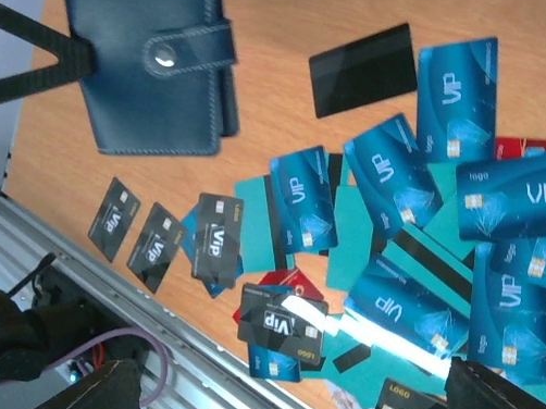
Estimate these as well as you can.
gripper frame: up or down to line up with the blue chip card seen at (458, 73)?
up
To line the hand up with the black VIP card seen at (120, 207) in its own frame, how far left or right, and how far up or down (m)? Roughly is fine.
left by 0.19 m, down by 0.11 m
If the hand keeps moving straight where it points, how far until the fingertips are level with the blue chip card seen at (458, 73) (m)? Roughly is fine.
approx. 0.25 m
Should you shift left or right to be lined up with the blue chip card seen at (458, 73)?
right
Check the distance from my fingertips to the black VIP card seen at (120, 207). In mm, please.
approx. 431 mm
